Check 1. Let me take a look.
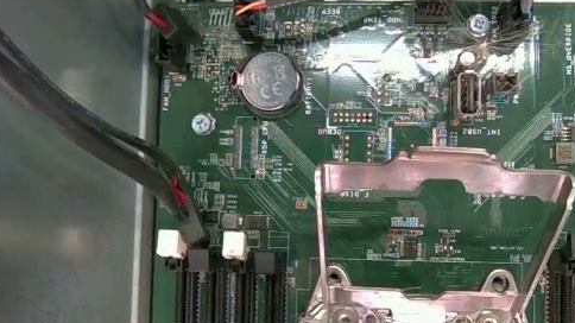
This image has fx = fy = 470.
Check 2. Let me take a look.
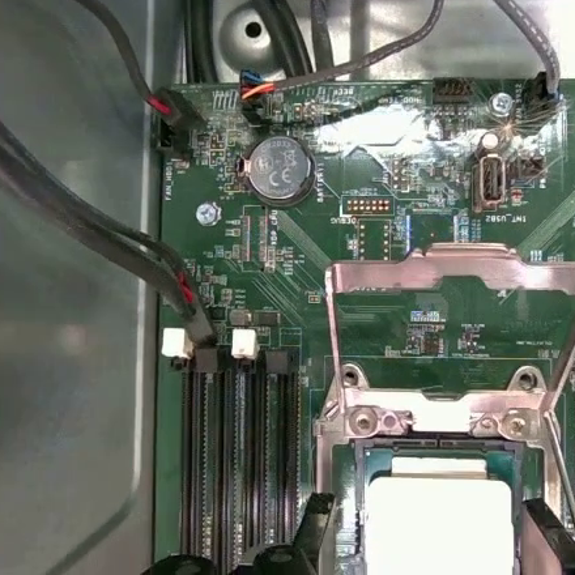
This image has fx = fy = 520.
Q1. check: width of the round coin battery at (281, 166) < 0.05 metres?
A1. Yes

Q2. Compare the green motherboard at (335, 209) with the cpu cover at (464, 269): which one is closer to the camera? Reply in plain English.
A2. Going with the cpu cover.

